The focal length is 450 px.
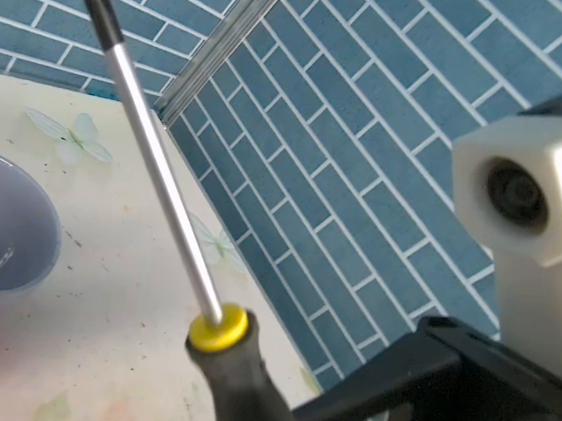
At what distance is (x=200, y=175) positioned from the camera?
77.4cm

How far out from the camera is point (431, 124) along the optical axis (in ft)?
2.048

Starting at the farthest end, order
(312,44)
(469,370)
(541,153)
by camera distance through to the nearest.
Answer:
(312,44), (469,370), (541,153)

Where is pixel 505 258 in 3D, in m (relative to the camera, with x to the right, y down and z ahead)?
(0.064, 0.013, 0.150)

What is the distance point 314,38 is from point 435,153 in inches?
9.14

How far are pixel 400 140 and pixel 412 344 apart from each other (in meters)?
0.502

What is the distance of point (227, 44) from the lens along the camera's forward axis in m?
0.728

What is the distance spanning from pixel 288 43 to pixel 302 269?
328 millimetres

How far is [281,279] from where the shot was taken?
71.8cm

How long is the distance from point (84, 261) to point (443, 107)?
1.556 feet

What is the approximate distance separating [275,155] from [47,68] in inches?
14.20

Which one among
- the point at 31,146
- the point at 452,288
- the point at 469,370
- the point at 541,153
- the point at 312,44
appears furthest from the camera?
the point at 312,44

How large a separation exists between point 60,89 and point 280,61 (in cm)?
34.0

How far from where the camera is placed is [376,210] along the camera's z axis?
0.657 m

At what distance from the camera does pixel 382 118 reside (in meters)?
0.650

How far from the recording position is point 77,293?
386 mm

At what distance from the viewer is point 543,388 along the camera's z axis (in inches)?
5.71

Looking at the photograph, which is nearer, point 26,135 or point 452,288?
point 26,135

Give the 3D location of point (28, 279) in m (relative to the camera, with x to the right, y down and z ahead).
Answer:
(-0.174, 0.045, 0.281)

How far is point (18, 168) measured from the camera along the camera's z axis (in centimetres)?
30.1

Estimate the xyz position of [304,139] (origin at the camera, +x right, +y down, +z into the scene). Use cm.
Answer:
(2.8, -10.0, 69.8)

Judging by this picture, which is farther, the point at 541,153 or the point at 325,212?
the point at 325,212

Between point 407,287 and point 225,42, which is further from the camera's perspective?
point 225,42
